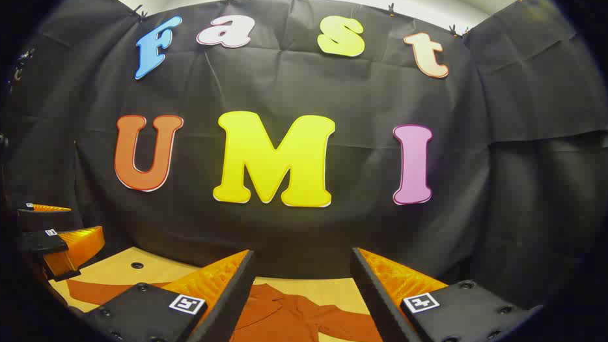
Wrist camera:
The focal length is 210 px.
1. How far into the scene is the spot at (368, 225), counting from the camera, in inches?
About 22.3 inches.
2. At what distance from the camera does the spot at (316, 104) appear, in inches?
About 20.1 inches.
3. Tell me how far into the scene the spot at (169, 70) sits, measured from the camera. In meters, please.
About 0.449 meters.
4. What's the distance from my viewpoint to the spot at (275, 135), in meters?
About 0.506 meters.
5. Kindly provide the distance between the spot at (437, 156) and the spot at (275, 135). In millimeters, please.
About 504 millimeters.
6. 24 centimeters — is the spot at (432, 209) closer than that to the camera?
No.
